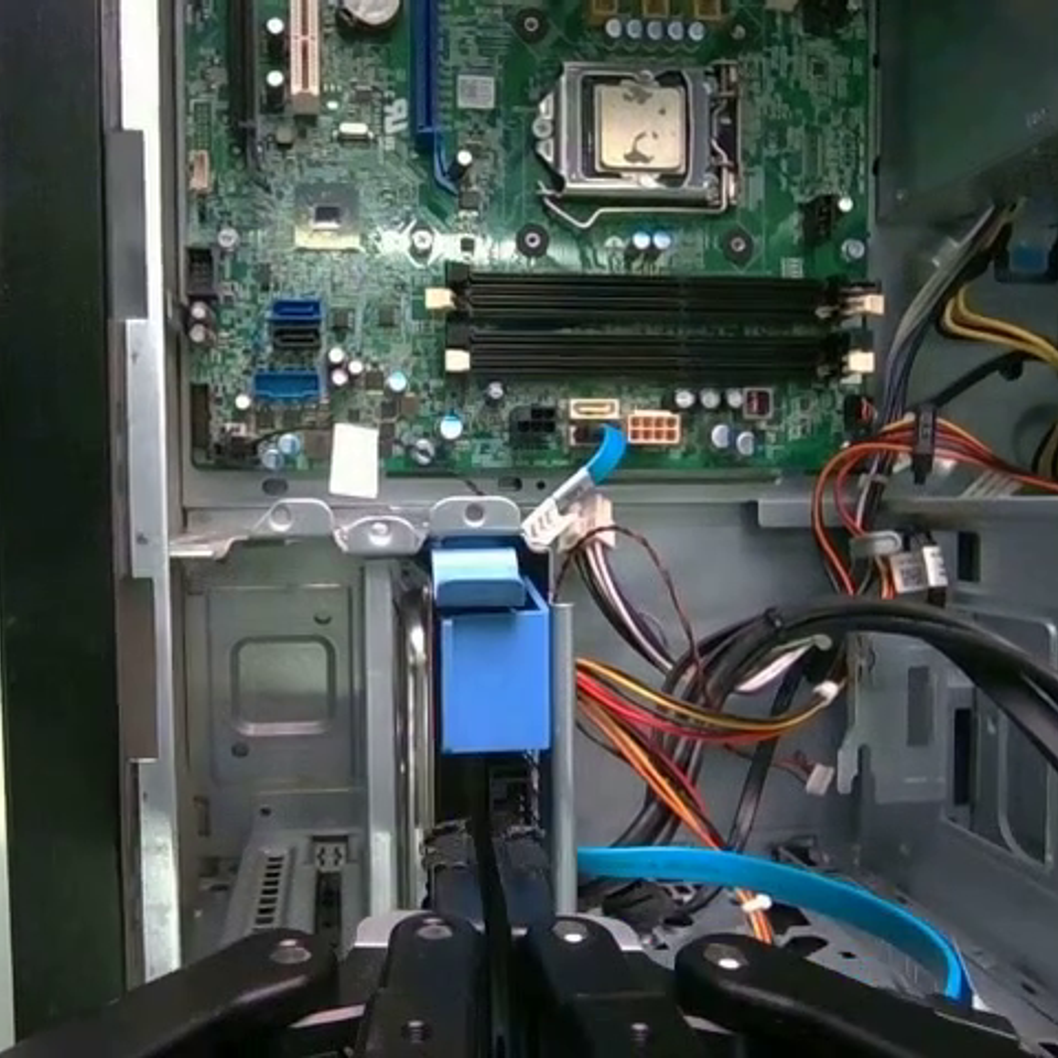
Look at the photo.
Teleop here, how wide is the blue latch near (494, 616) so I can set the jaws in centimeters? Leave out the unit. 2.2
Estimate, in the real 3D scene, the distance from the blue latch near (494, 616) to the green motherboard near (490, 230). Report lengths in centimeters. Leave out the unit. 18.4
What's the overall length of the blue latch near (494, 616) in centimeters? Leave out the unit. 4.0
How far does the blue latch near (494, 616) lie from the point of view of this shot in centimeters? Leave out the unit. 16.8
What depth does the camera see the green motherboard at in centimeters? Leave out the unit. 30.4
